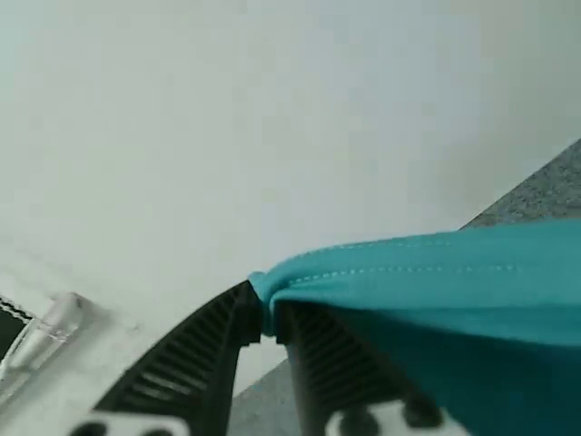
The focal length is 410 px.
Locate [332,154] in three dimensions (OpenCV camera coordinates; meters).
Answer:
(0.046, -0.067, 0.431)

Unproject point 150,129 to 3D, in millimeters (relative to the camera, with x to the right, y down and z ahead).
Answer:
(-138, -89, 407)

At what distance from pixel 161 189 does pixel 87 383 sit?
0.30m

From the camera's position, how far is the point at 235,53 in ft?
1.27

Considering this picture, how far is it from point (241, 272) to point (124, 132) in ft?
0.66

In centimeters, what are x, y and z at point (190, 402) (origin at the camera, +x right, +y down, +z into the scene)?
(-2.0, 3.7, 8.2)

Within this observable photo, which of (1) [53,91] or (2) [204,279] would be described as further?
(2) [204,279]

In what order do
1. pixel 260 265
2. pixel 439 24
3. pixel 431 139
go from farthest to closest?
pixel 260 265, pixel 431 139, pixel 439 24

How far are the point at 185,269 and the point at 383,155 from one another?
26.0 cm

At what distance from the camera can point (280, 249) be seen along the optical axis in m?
0.47

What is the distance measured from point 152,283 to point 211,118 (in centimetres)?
21.1

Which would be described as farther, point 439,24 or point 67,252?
point 67,252

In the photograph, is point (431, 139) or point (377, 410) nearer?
point (377, 410)

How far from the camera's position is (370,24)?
38.4cm

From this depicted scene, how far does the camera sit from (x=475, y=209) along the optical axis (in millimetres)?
464

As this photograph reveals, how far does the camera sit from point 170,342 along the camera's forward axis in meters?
0.10

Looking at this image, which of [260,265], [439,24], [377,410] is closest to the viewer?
[377,410]

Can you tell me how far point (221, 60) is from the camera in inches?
15.33

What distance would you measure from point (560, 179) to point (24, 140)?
54.4 cm

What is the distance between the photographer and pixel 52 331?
48.5 centimetres

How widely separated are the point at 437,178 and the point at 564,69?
0.15m

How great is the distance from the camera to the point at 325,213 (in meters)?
0.46

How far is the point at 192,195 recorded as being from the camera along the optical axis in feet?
1.44
